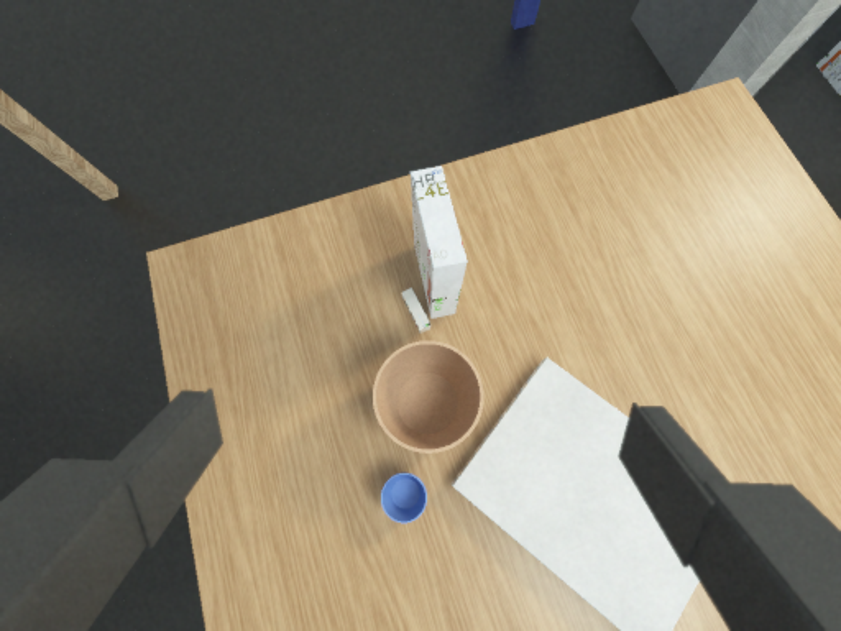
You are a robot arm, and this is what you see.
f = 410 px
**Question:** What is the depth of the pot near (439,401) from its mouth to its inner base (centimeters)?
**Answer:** approximately 9 cm

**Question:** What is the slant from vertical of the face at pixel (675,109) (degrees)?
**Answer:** approximately 90 degrees

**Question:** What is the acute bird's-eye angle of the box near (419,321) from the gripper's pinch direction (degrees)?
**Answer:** approximately 62 degrees

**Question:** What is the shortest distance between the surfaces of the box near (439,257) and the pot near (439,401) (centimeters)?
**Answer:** approximately 5 cm

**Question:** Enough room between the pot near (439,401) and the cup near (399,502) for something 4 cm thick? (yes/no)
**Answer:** no

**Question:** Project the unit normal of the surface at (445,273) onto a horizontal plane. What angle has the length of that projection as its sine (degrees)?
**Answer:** approximately 89 degrees

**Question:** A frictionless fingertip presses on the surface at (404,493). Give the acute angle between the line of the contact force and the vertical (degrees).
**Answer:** approximately 0 degrees

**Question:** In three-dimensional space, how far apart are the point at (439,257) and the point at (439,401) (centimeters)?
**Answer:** approximately 19 cm

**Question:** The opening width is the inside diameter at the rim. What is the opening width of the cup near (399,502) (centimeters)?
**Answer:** approximately 4 cm

